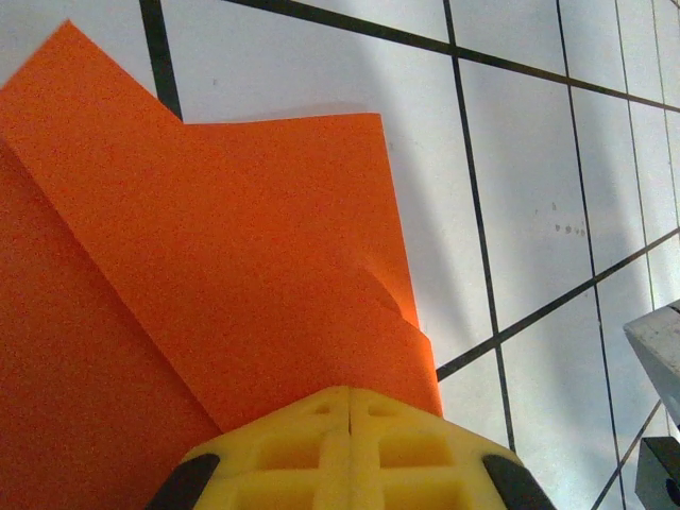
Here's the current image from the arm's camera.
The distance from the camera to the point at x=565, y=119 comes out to 0.20 m.
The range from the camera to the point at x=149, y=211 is 0.07 m.
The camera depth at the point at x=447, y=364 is 0.13 m.
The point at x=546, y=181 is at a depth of 0.18 m.
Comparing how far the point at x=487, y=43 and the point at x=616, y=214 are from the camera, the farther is the point at x=616, y=214.
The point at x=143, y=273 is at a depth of 0.07 m.
